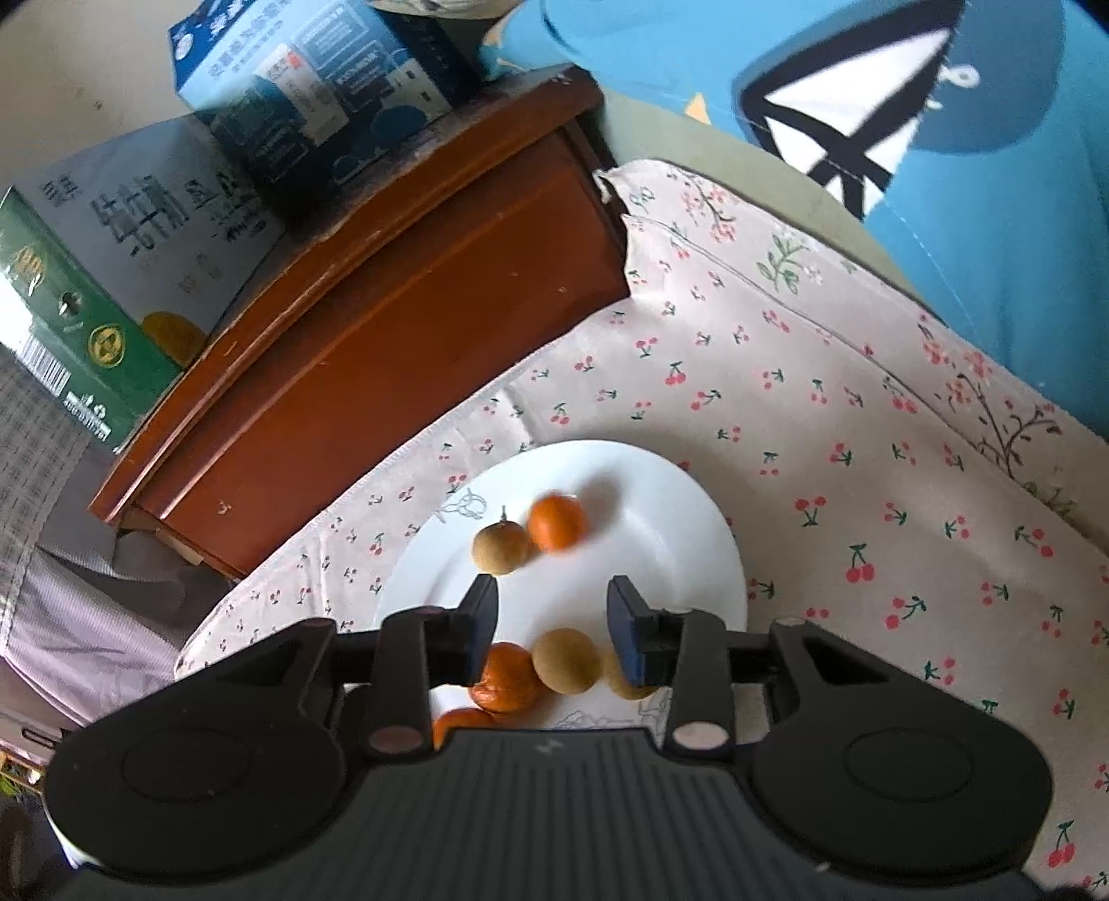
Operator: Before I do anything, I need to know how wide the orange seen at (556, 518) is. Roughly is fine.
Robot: 3 centimetres
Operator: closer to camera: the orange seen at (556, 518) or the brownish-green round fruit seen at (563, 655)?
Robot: the brownish-green round fruit
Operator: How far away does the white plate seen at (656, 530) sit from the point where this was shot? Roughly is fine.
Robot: 23 centimetres
